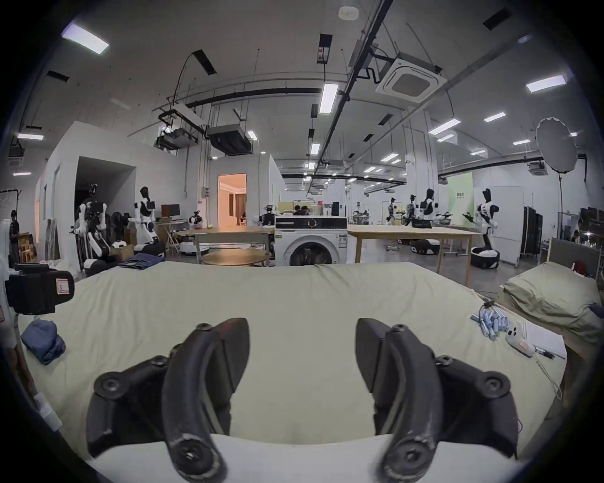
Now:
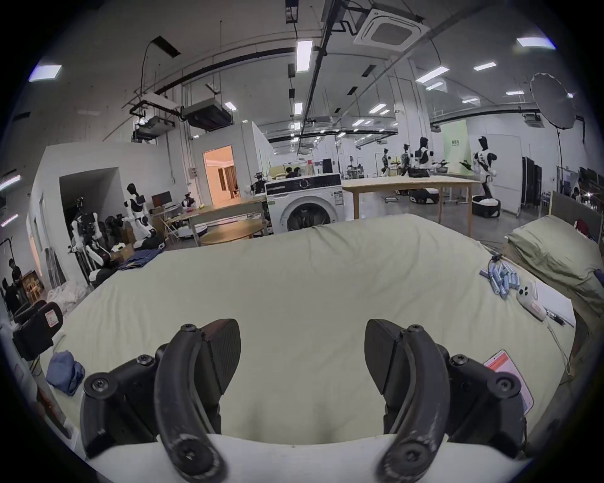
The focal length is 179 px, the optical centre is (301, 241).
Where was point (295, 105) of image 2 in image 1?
[313, 145]
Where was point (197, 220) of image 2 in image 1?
[202, 239]
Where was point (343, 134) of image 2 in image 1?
[354, 179]
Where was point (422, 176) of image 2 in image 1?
[425, 227]
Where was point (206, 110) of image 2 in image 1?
[229, 134]
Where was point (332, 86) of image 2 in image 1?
[350, 131]
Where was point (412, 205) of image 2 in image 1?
[412, 255]
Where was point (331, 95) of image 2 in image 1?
[348, 140]
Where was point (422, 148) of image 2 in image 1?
[427, 199]
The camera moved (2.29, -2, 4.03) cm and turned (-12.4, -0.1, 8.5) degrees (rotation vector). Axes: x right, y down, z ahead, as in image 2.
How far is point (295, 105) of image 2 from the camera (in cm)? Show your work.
Same point in image 1: (313, 145)
Lens distortion: too large to triangulate
Estimated depth: about 539.7 cm
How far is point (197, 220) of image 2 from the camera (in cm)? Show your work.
Same point in image 1: (202, 239)
Lens distortion: too large to triangulate
Estimated depth: about 149.4 cm
